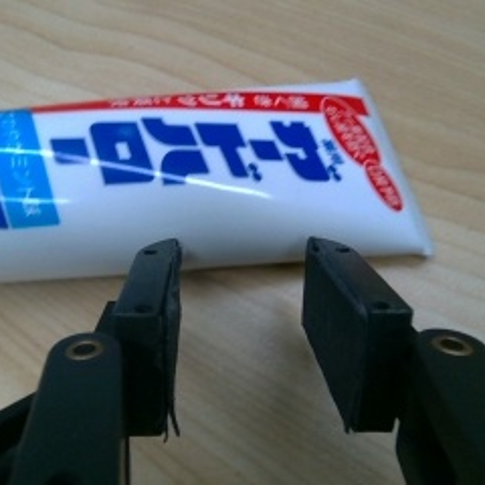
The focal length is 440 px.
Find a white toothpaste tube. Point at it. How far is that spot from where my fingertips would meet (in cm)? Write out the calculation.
Where the fingertips would meet: pixel (241, 276), depth ≈ 11.2 cm
White toothpaste tube: pixel (19, 195), depth ≈ 10.5 cm
Ahead = object depth - fingertip depth = 10.5 - 11.2 = -0.7 cm
Right of the fingertips ≈ -5.4 cm
Down from the fingertips ≈ -2.0 cm
Distance = √(ahead² + right² + down²) = √((-0.7)² + (-5.4)² + (-2.0)²) = 5.8 cm
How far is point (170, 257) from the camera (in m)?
0.088
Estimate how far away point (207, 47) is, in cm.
16.4
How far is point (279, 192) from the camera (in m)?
0.116
